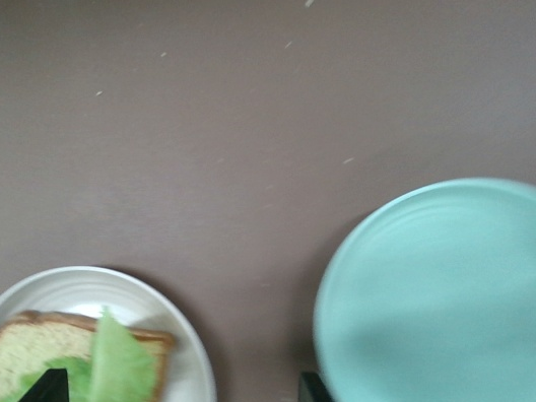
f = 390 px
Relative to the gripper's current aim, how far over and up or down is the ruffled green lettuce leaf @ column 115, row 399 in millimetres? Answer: 54 left and 60 down
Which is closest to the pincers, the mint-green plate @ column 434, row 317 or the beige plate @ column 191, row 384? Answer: beige plate
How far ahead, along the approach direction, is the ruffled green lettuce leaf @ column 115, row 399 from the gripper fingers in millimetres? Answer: 92
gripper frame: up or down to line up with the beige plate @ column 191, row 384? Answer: down
